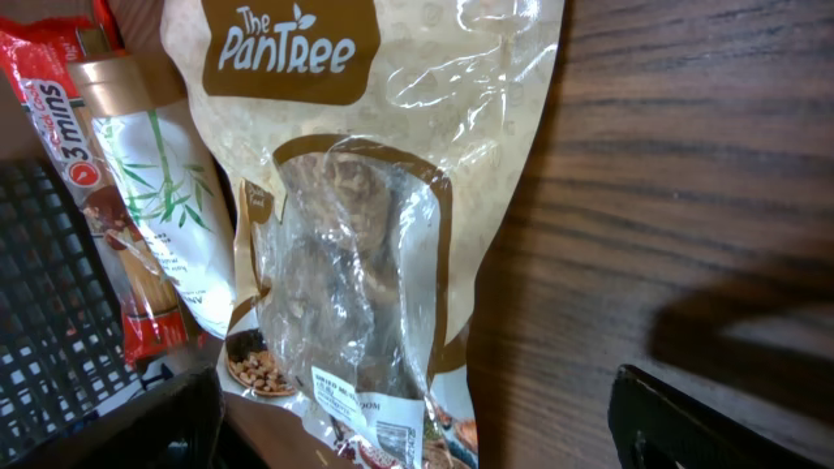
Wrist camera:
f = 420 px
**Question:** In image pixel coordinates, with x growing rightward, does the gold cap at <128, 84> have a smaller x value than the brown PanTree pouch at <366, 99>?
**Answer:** Yes.

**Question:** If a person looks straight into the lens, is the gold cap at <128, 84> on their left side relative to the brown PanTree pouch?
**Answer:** No.

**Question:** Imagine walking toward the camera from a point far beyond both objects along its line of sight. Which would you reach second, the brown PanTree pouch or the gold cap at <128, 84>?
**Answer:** The brown PanTree pouch.

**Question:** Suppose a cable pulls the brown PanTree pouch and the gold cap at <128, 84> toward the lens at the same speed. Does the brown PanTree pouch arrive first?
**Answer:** Yes.

